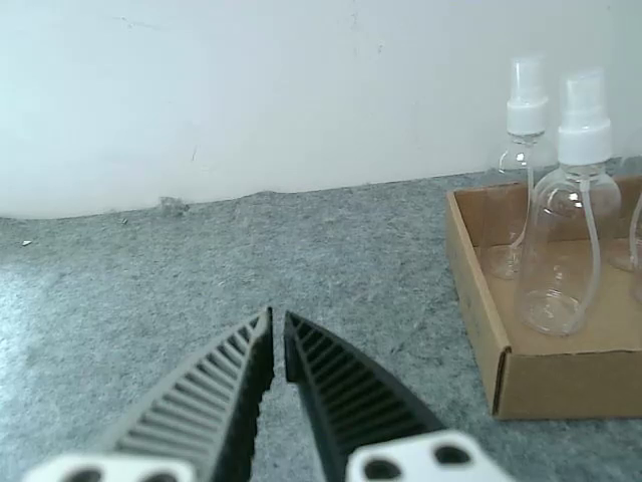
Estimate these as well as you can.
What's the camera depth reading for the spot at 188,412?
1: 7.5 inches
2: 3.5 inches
2
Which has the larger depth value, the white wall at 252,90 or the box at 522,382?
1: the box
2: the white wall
2
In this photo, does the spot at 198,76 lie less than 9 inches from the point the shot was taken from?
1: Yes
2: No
2
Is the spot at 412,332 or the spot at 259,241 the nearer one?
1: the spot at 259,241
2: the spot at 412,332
2
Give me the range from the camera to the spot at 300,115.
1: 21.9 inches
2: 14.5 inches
1
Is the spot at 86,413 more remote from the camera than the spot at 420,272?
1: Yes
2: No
2
